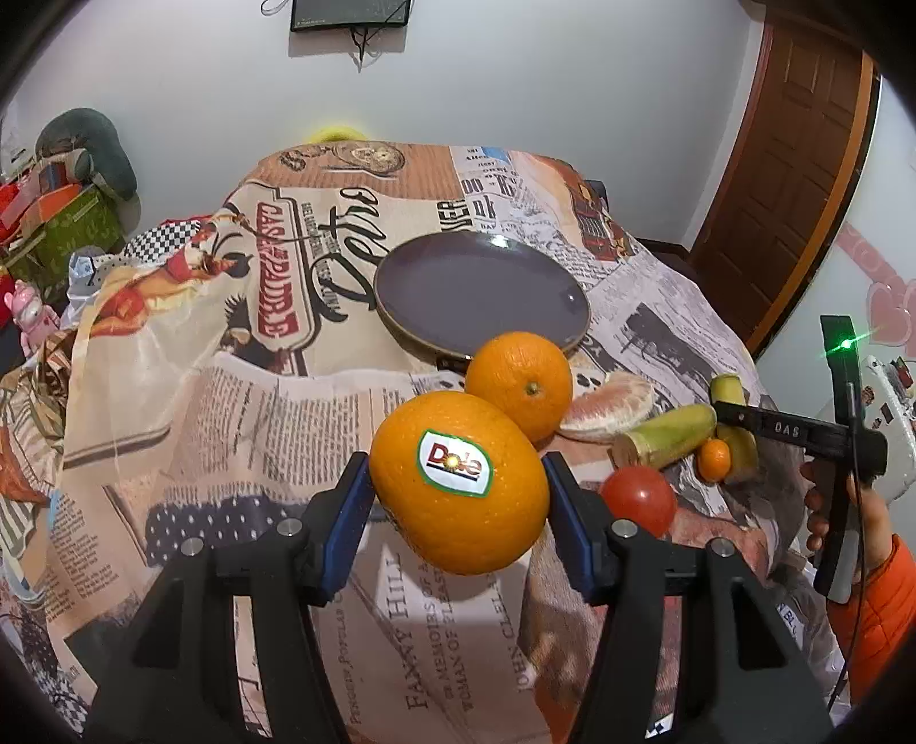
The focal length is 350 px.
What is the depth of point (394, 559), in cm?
15.2
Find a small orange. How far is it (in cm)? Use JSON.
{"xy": [714, 458], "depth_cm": 21.1}
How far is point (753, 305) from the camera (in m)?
1.458
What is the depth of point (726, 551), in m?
0.057
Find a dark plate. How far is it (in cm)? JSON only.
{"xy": [481, 292], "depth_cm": 32.2}
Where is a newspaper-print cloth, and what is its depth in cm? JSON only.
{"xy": [229, 412], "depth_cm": 18.2}
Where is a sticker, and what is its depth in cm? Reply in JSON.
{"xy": [458, 481], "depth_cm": 8.3}
